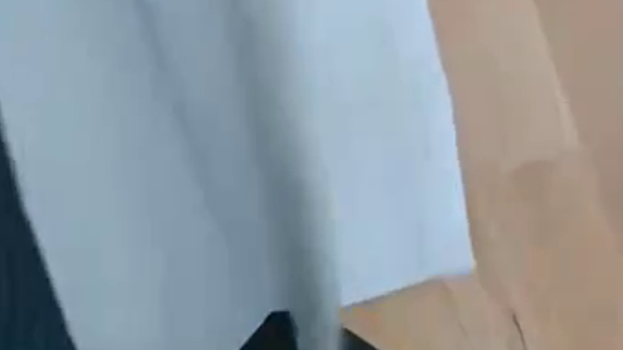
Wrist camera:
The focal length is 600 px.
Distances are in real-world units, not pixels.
Going straight from the spot at pixel <50, 293> to the spot at pixel <489, 192> covers 141 mm.
Straight-line distance, the spot at pixel <553, 194> to the spot at pixel <389, 65>: 73 mm.
As the crow flies, the spot at pixel <166, 96> to the spot at pixel <13, 301> is 72 mm.
